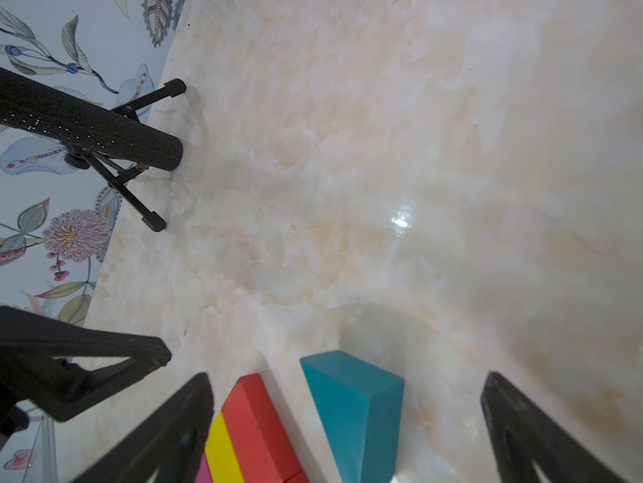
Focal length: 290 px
The surface at x=383, y=106 is at a depth of 16.3 cm.
Of the surface at x=252, y=60 and the surface at x=549, y=140, the more remote from the camera is the surface at x=252, y=60.
Relative to the camera, the surface at x=316, y=103 sits at a depth of 20.1 cm.
The z-distance from the camera to the surface at x=164, y=430 is 7.6 cm.
The surface at x=252, y=60 and the surface at x=114, y=349 are 24.1 cm apart.
The range from the camera to the surface at x=114, y=349 is 14.1 cm.
The camera's distance to the surface at x=189, y=12 comes out to 39.6 cm.
The surface at x=383, y=106 and the surface at x=164, y=430 are 16.3 cm apart.
